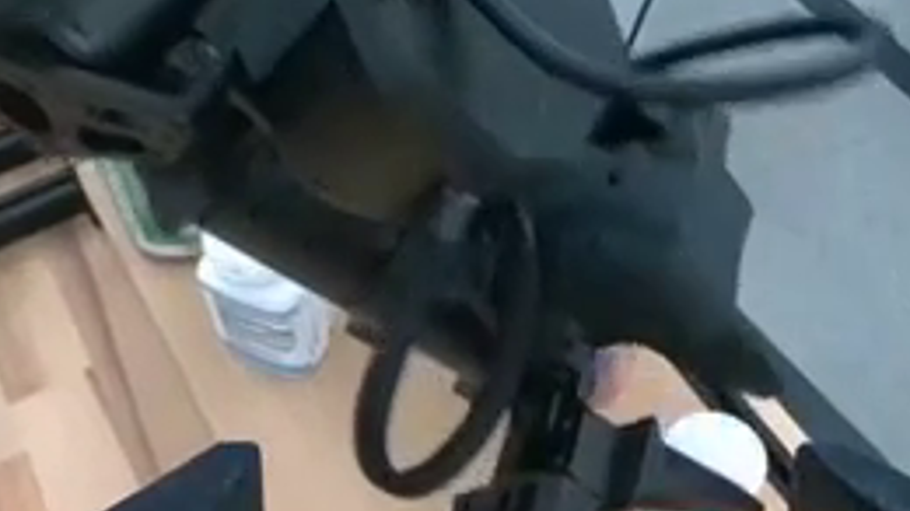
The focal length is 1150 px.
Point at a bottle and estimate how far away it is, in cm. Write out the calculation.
Position in the image: (267, 313)
Edge pixels: (196, 279), (323, 352)
Apparent size = sqrt((323 - 196)^2 + (352 - 279)^2) = 146 px
Physical size: about 6.8 cm
Distance from the camera = focal length * physical size / apparent size = 1150 * 6.8 / 146 = 53.6 cm
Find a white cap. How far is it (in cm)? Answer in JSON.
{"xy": [708, 435], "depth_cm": 37.7}
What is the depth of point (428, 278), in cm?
31.0
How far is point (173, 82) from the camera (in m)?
0.288
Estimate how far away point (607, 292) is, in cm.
31.3
